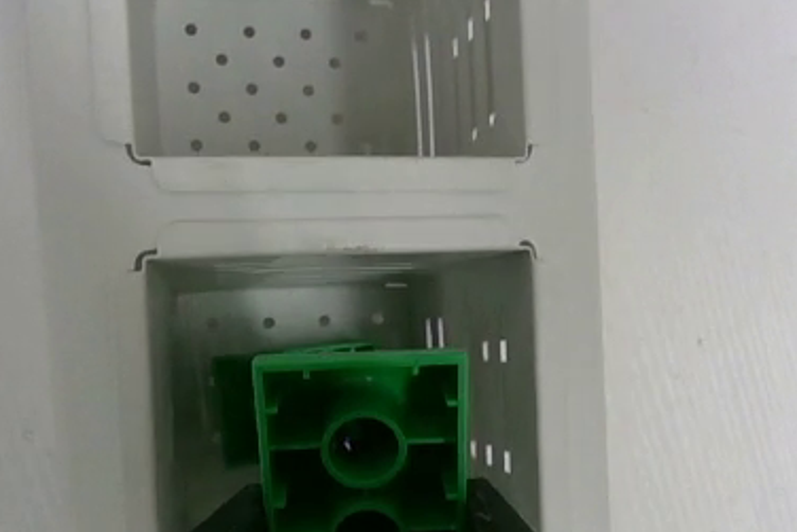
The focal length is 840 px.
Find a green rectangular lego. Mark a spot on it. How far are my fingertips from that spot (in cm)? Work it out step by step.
Where the fingertips would meet: pixel (369, 500), depth ≈ 14.9 cm
Green rectangular lego: pixel (363, 433), depth ≈ 14.0 cm
Forward = object depth − fingertip depth = 14.0 − 14.9 = -0.9 cm
Right of the fingertips ≈ -0.1 cm
Down from the fingertips ≈ -1.2 cm
Straight-line distance = √(forward² + right² + down²) = √((-0.9)² + (-0.1)² + (-1.2)²) = 1.5 cm
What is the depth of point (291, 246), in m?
0.155
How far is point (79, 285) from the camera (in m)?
0.148
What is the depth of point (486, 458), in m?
0.198
